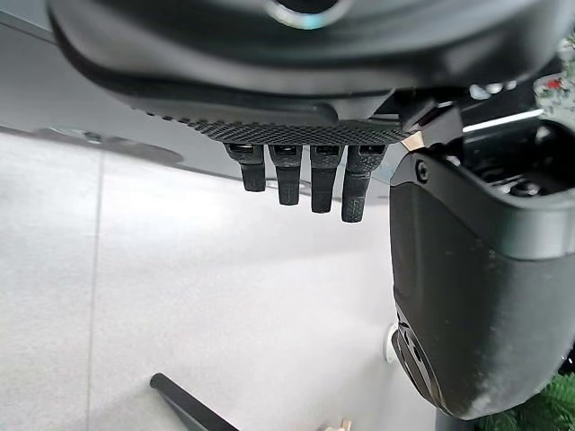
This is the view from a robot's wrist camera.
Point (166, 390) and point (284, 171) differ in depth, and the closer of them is point (284, 171).
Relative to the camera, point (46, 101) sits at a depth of 24.5 cm.
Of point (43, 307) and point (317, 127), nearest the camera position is point (317, 127).
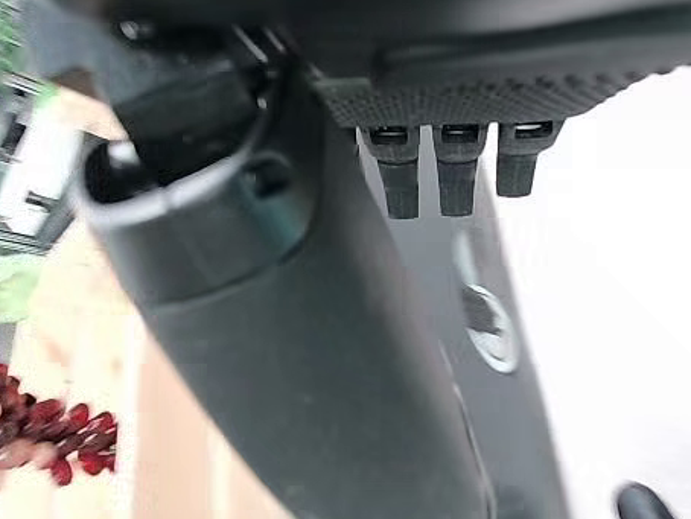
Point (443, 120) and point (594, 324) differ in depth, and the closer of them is point (443, 120).
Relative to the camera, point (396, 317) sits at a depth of 7.6 cm.
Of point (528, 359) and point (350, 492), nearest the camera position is point (350, 492).
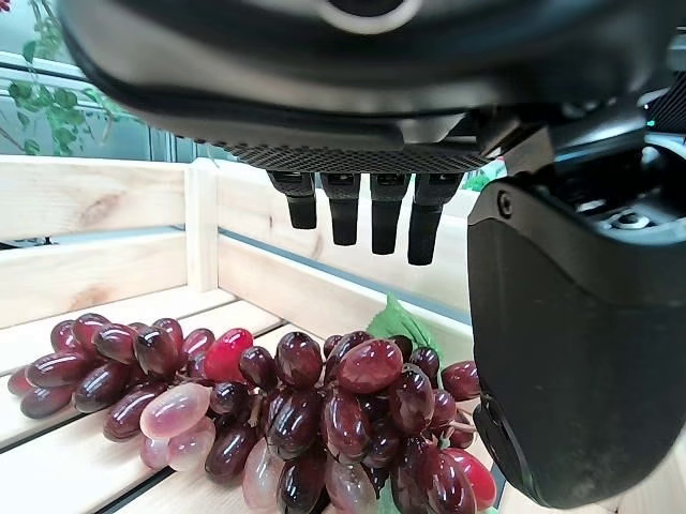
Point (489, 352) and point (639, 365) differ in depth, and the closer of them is point (639, 365).
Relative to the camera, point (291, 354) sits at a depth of 16.4 cm.
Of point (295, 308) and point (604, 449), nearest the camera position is point (604, 449).
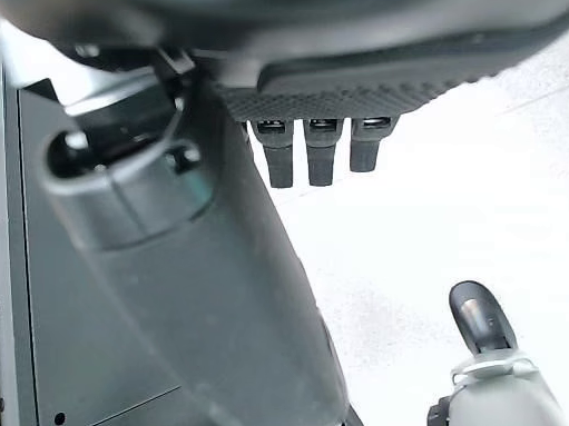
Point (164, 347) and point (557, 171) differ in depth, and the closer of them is point (164, 347).
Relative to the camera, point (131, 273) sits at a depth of 5.9 cm.
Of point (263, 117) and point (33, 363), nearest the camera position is point (263, 117).
